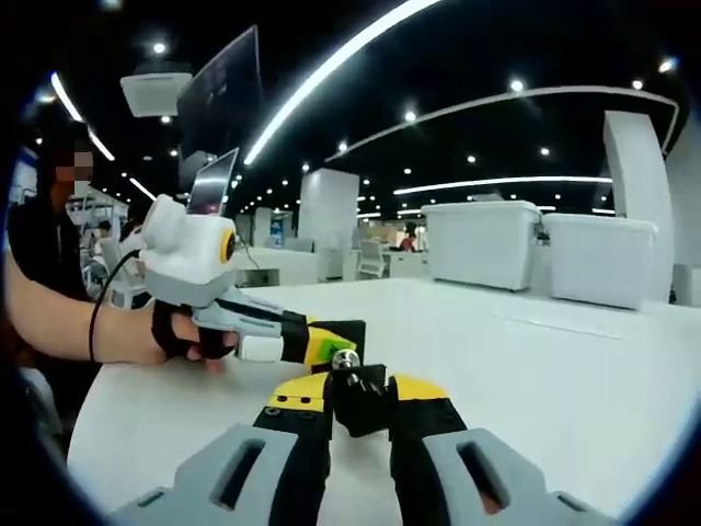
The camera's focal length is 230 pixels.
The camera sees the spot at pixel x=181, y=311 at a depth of 13cm.
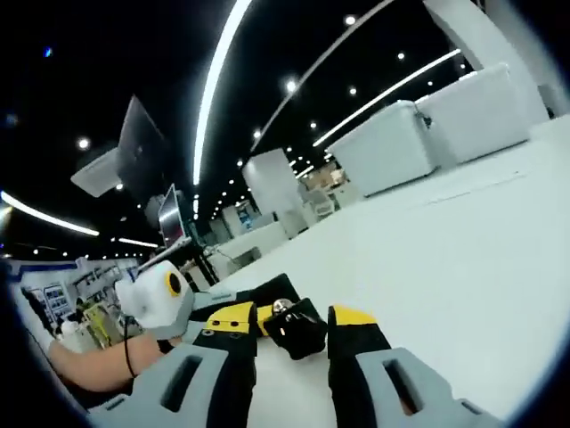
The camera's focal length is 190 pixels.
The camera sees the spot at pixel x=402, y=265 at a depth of 19cm.
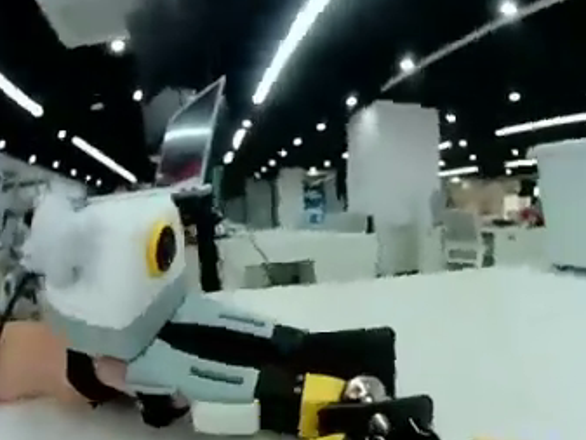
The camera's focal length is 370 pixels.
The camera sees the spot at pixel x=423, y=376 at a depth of 24cm.
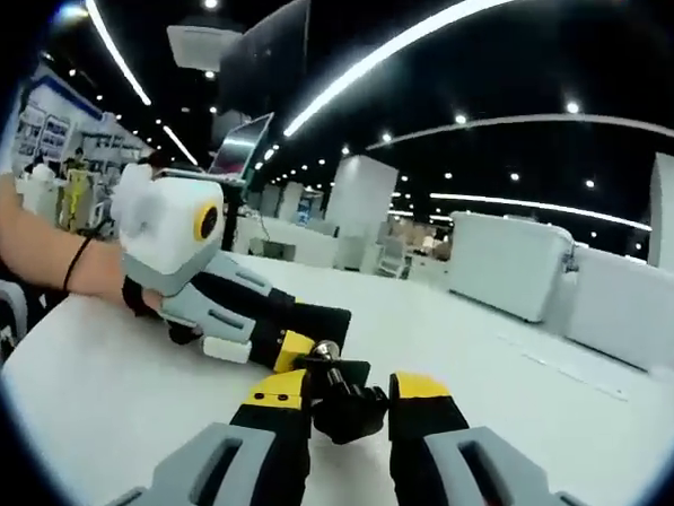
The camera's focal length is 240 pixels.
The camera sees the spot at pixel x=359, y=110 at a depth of 326cm.
